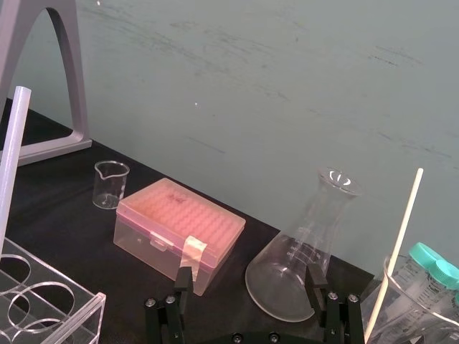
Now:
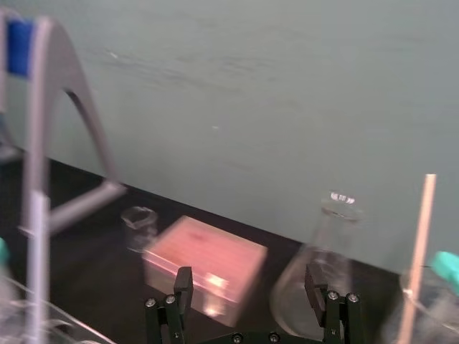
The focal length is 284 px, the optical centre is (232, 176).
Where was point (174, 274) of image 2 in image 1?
[149, 233]
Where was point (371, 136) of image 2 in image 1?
[348, 141]
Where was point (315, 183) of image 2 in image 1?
[286, 178]
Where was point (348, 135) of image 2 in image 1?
[327, 136]
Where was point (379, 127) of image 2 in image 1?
[356, 134]
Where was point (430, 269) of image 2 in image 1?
[405, 257]
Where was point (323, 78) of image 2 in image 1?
[315, 75]
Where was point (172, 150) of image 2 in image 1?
[145, 120]
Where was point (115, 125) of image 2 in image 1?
[85, 80]
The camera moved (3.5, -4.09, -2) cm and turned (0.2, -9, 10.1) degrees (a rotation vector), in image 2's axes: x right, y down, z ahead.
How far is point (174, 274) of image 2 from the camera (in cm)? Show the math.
Same point in image 1: (149, 233)
Lens distortion: small
Without the rotation = (149, 233) rotated by (-0.2, 9, -10.1) degrees = (206, 242)
Parallax in x = 206 − 174 = 32 px
Pixels from centre = 206 − 232 = -26 px
Depth = (focal length × move right − pixels from centre × move ahead) ÷ parallax = (284 × 3.5 − (-26) × (-2)) ÷ 32 = (994 − 52) ÷ 32 = 942 ÷ 32 = 29.4 cm
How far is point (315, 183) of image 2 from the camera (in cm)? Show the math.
Same point in image 1: (286, 178)
Lens distortion: small
Without the rotation = (286, 178) rotated by (-0.2, 9, -10.1) degrees = (333, 165)
Parallax in x = 333 − 315 = 18 px
Pixels from centre = 333 − 232 = 101 px
Depth = (focal length × move right − pixels from centre × move ahead) ÷ parallax = (284 × 3.5 − 101 × (-2)) ÷ 18 = (994 − (-202)) ÷ 18 = 1196 ÷ 18 = 66.4 cm
